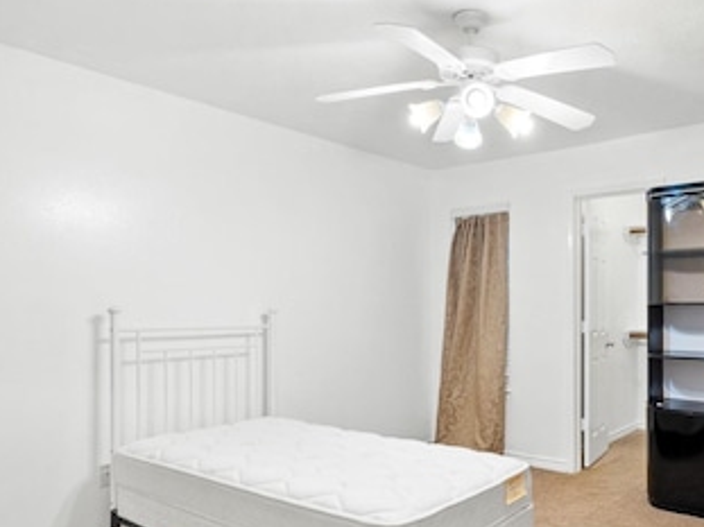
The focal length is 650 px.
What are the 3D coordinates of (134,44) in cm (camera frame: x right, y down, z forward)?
(-96, -101, 340)

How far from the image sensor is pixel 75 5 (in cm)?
305

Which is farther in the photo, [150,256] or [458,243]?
[458,243]

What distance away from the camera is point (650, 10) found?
256 cm

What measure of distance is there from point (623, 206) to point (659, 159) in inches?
64.3

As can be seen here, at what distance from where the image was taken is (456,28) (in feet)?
9.35

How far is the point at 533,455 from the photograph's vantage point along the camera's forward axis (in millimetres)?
4833

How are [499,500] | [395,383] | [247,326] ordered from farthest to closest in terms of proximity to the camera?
[395,383], [247,326], [499,500]

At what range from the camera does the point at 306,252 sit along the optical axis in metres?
4.72

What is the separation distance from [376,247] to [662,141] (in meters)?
2.27

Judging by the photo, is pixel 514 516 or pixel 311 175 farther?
pixel 311 175

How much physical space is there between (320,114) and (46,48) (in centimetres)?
143

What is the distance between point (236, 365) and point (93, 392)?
0.83 m

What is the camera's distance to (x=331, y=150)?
4.91 meters

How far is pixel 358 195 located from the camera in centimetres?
508

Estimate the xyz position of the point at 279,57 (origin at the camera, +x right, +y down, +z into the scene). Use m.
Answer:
(-0.32, -1.00, 3.40)

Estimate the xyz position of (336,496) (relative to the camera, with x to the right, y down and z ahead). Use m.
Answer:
(-0.05, 0.89, 2.49)

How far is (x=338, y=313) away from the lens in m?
4.89

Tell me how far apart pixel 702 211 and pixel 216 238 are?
3.01 metres

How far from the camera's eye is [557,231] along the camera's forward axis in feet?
15.5

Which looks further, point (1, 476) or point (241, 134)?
point (241, 134)

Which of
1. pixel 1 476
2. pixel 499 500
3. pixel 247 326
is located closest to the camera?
pixel 499 500

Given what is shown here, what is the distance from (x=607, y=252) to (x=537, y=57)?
11.3 ft
